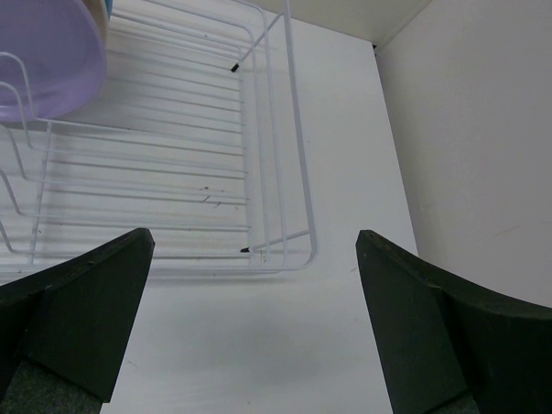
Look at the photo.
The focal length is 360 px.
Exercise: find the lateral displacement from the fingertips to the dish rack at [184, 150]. My estimate is 8.7 cm left.
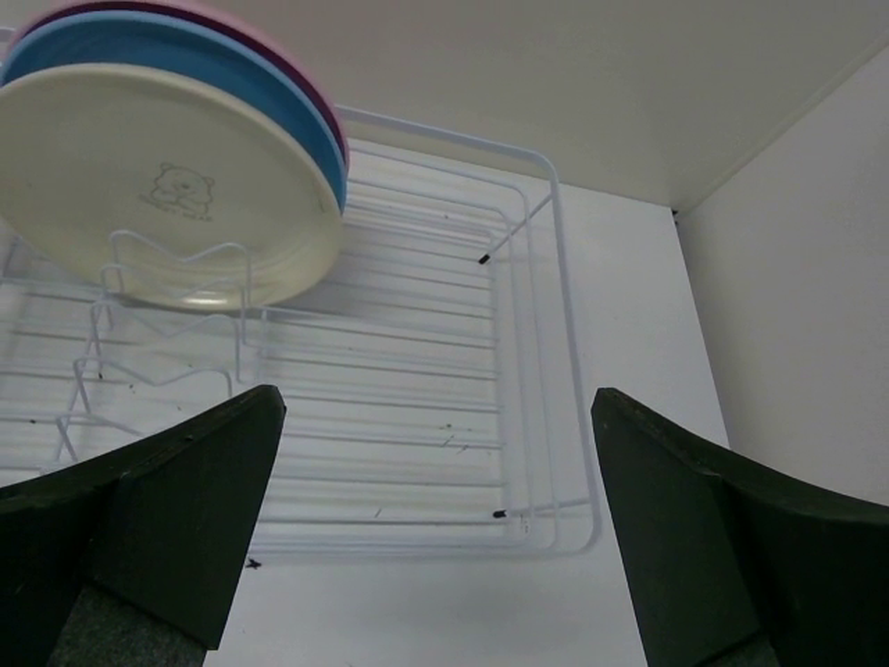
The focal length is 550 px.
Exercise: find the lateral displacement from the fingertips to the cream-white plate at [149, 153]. My estimate is 16.8 cm left.
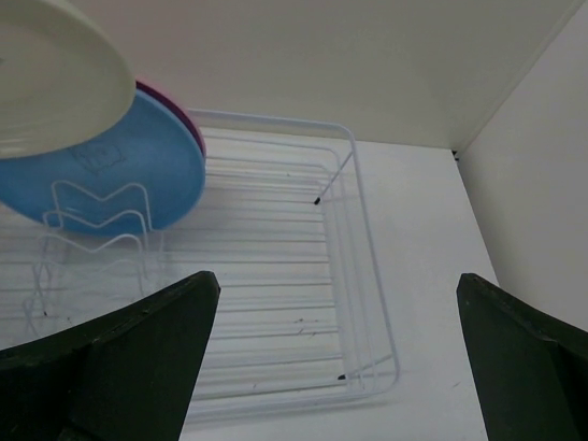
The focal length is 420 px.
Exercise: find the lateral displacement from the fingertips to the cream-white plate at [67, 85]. My estimate is 19.3 cm left.
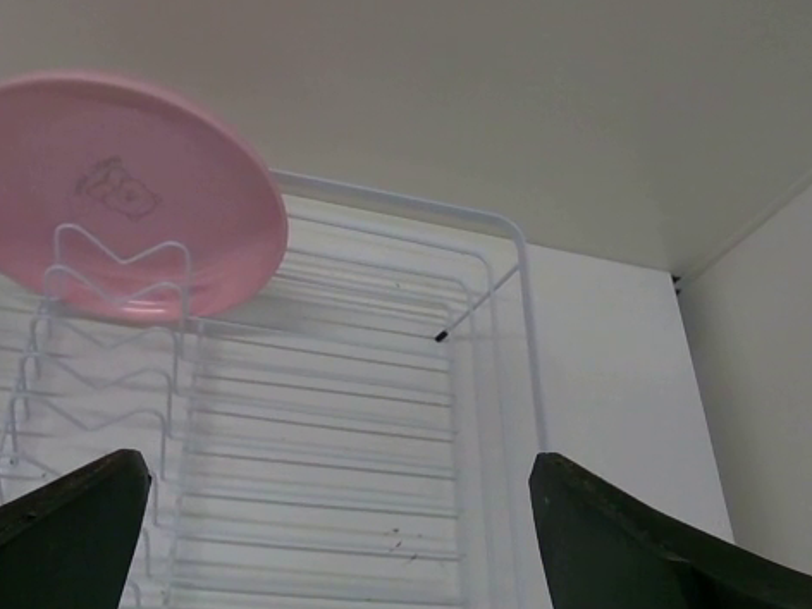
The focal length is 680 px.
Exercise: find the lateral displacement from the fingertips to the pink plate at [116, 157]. My estimate is 12.9 cm left.
